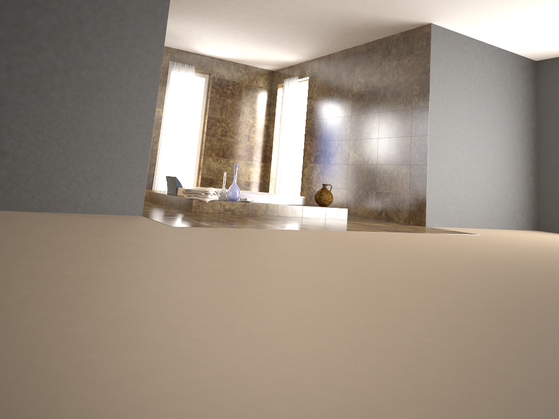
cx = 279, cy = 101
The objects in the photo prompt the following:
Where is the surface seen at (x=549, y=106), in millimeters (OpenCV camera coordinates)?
(3922, 82, 6855)

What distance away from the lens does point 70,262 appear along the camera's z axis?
1724 mm

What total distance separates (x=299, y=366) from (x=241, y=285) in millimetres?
702

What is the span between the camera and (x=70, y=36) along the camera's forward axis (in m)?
3.66

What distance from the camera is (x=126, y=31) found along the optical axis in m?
3.90

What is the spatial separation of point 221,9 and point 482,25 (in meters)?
3.30

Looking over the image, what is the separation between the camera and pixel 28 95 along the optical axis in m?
3.46

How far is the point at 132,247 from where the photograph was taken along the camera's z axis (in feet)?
7.16

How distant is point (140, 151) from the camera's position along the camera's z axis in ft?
12.6

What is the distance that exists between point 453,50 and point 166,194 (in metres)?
4.02

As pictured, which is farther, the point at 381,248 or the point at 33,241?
the point at 381,248

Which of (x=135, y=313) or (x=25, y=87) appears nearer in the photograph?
(x=135, y=313)

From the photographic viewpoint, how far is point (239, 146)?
8601 millimetres

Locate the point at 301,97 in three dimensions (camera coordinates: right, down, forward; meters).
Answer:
(0.42, -0.07, 8.97)

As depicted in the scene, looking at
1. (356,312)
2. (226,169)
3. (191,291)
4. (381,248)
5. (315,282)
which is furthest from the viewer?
(226,169)

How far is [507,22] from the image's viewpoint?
572 cm

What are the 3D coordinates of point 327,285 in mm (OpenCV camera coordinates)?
(171, 662, 1691)

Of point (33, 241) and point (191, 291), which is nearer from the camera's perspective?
point (191, 291)

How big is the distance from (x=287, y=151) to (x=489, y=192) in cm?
333

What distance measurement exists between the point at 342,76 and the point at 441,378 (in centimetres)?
650

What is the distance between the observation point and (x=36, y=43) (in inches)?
139

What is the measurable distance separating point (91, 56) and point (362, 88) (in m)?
4.14

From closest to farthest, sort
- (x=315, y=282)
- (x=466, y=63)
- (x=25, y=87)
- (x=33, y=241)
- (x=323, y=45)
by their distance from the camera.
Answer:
(x=315, y=282) → (x=33, y=241) → (x=25, y=87) → (x=466, y=63) → (x=323, y=45)
